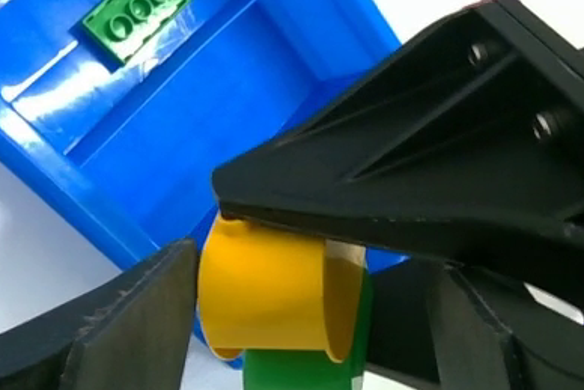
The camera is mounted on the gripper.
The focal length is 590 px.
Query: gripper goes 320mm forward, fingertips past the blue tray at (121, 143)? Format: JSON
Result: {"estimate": true}
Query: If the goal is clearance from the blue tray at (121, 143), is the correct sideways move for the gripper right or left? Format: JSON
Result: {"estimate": "right"}
